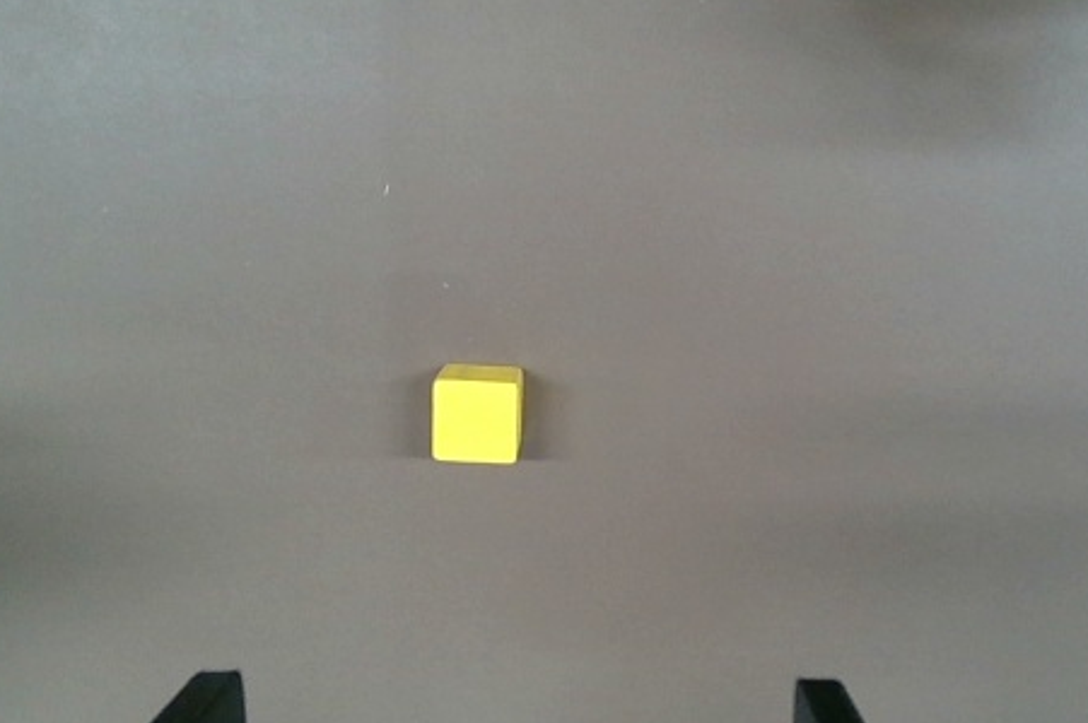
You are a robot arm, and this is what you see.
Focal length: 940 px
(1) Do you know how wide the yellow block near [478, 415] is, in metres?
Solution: About 0.055 metres.
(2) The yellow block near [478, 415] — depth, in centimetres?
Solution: About 54.3 centimetres.
